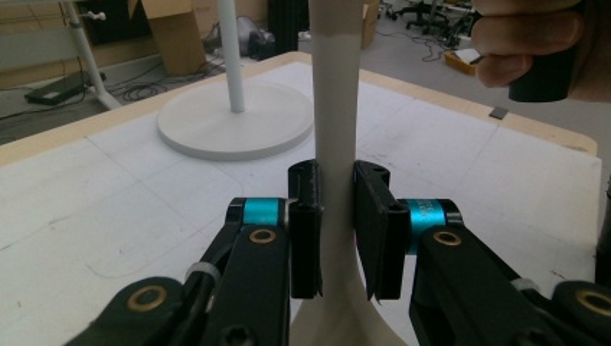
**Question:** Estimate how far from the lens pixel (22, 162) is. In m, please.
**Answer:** 0.334 m

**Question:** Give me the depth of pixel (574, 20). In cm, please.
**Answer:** 12.5 cm

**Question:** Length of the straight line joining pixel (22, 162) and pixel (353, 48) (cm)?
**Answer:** 40.1 cm

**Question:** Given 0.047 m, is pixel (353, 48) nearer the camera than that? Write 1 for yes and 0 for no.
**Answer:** 0

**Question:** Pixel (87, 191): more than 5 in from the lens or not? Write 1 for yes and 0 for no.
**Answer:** 1

